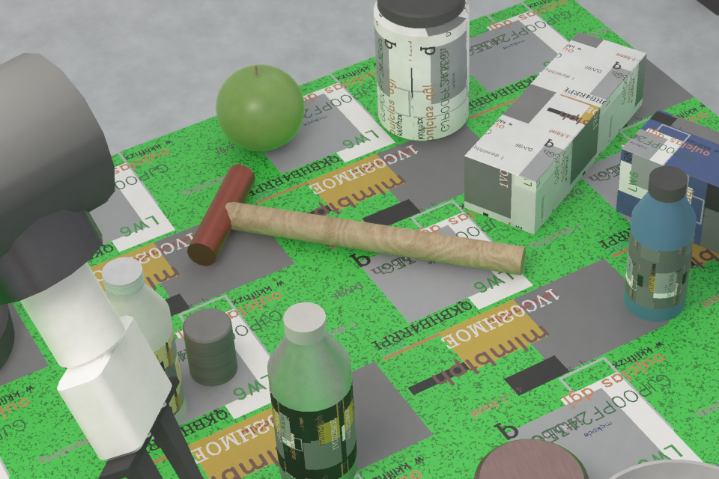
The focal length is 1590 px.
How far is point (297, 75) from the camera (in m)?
2.920
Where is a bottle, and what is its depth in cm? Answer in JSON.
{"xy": [660, 248], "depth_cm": 127.2}
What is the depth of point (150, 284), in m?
1.388
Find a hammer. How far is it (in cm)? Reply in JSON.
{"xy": [337, 232], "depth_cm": 139.5}
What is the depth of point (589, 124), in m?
1.436
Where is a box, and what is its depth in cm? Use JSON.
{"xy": [553, 132], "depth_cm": 142.0}
